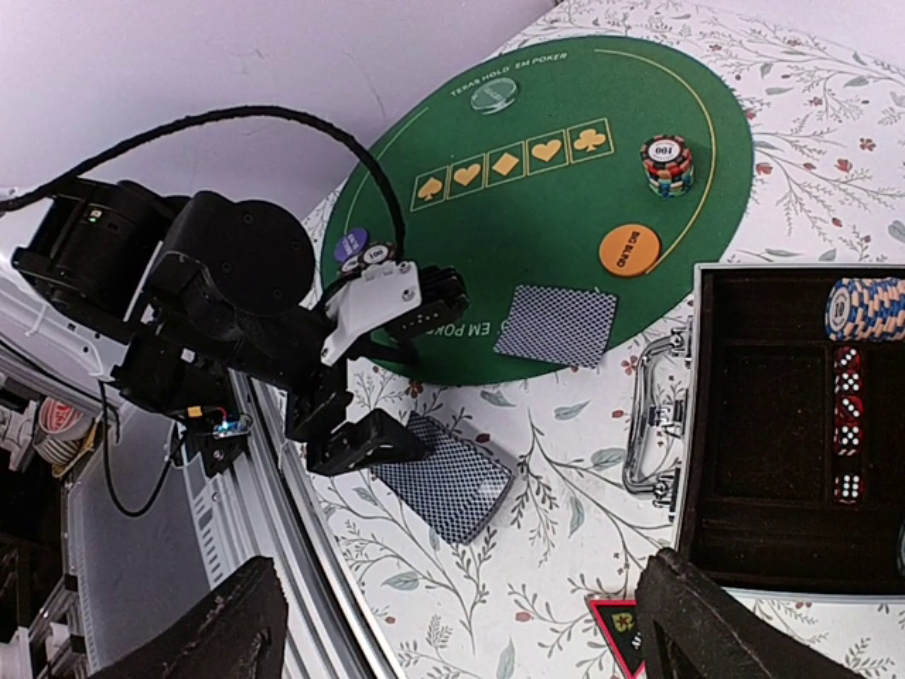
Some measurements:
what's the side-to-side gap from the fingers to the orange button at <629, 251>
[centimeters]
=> right by 13.5 cm
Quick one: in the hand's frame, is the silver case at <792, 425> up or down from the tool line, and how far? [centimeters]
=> down by 6.3 cm
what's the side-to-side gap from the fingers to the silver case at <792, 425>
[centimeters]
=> right by 20.3 cm
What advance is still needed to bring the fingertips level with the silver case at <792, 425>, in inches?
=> approximately 5.2 in
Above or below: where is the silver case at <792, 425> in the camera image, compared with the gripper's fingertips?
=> above
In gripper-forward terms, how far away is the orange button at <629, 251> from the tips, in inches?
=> approximately 11.2 in
